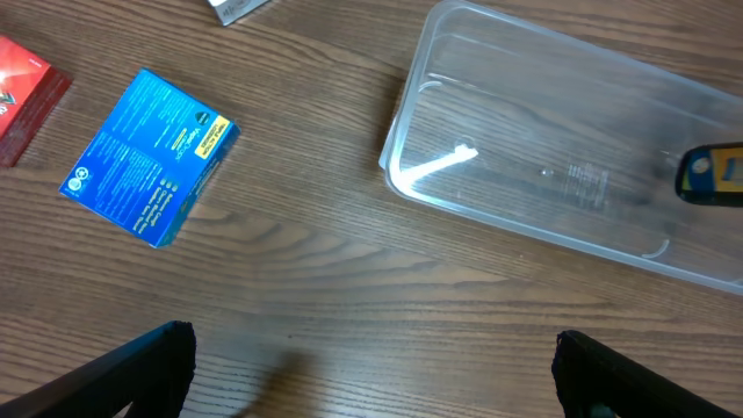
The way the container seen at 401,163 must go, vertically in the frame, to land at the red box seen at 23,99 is up.
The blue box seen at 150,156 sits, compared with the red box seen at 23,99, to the right in the photo.
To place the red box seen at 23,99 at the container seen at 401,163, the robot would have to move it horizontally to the right in the image.
